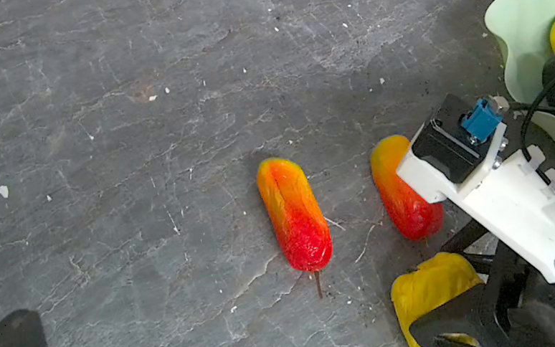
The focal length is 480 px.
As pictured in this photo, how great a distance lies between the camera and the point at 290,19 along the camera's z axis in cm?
47.4

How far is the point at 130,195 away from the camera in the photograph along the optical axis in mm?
388

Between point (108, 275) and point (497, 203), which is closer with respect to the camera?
point (497, 203)

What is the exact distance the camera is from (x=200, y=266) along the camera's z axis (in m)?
0.375

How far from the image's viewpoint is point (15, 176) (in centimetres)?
38.4

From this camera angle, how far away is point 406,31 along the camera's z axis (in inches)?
19.11

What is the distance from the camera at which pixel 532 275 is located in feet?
0.847

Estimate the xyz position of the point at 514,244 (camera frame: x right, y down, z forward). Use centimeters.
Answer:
(11.9, 3.1, 25.3)

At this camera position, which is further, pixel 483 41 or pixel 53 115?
pixel 483 41

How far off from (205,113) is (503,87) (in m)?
0.294

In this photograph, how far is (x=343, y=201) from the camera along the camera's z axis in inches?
15.96

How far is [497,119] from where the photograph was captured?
0.817 feet

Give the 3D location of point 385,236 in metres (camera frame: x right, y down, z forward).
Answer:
(0.085, 0.043, 0.398)

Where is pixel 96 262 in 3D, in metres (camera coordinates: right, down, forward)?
(-0.131, 0.056, 0.369)

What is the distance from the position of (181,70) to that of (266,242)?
0.166 metres

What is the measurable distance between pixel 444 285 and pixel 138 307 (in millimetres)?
209

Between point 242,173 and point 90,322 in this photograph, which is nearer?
point 90,322

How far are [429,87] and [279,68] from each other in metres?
0.146

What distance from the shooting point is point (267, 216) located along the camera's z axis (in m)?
0.394

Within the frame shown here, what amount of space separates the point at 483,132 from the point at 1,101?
1.239 feet

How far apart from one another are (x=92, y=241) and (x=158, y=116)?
107 millimetres

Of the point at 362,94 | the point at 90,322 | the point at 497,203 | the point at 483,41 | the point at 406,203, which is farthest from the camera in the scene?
the point at 483,41

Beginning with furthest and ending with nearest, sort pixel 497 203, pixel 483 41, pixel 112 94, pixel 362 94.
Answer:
1. pixel 483 41
2. pixel 362 94
3. pixel 112 94
4. pixel 497 203
